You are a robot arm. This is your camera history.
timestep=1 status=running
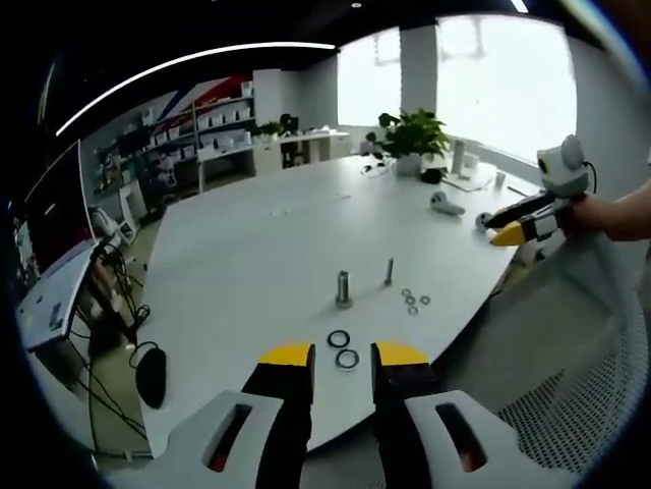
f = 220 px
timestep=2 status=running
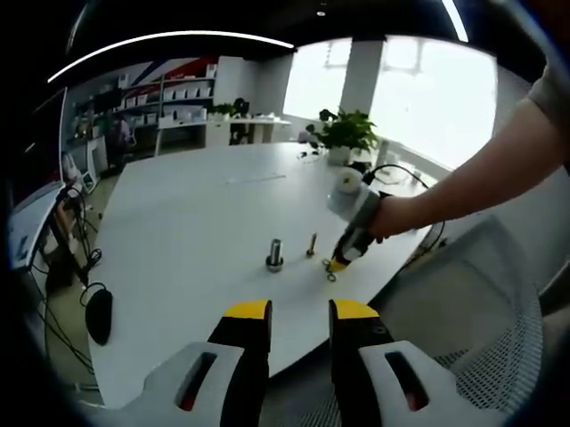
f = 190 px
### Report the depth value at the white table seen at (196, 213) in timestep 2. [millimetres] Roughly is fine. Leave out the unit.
470

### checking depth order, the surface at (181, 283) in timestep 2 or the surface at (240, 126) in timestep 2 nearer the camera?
surface at (181, 283) in timestep 2

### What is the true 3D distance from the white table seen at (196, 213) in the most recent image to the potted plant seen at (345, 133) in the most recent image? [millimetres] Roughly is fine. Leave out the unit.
877

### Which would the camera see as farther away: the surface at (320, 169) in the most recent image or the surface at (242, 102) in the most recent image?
surface at (242, 102) in the most recent image

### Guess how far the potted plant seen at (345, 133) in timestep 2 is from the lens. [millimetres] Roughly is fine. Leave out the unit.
975

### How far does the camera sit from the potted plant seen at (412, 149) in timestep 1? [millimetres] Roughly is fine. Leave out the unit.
917

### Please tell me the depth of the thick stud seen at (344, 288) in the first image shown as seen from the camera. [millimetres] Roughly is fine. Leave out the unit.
343

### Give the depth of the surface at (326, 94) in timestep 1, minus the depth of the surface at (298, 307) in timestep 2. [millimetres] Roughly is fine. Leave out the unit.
3691

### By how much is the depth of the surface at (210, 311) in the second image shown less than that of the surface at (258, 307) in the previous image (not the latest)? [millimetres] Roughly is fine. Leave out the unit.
107

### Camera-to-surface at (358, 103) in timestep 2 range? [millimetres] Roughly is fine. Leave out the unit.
2494

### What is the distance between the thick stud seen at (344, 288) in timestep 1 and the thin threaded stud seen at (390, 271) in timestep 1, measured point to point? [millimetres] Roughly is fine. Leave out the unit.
100

